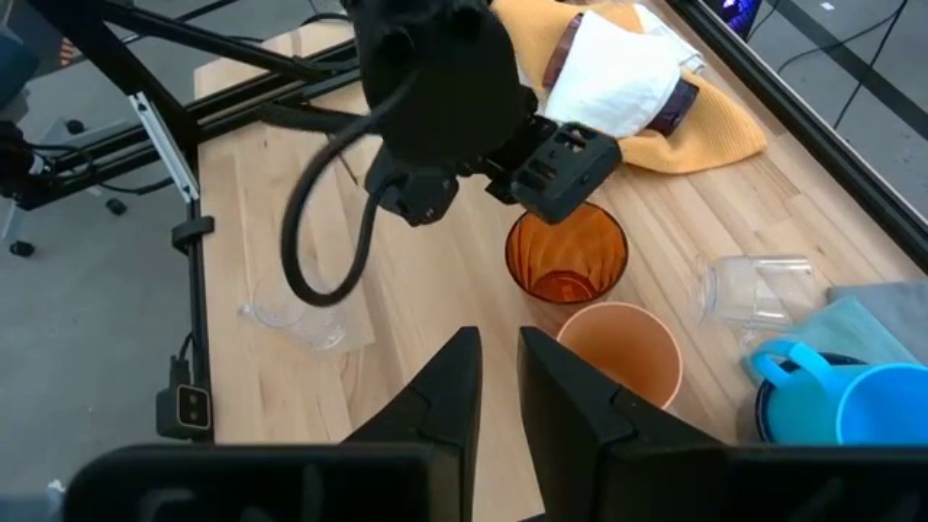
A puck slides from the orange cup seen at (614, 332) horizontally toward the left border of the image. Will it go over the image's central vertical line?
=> yes
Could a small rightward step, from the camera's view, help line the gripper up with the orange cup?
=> yes
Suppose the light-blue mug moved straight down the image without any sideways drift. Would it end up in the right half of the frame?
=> yes
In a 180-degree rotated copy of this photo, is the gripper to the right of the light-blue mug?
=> yes
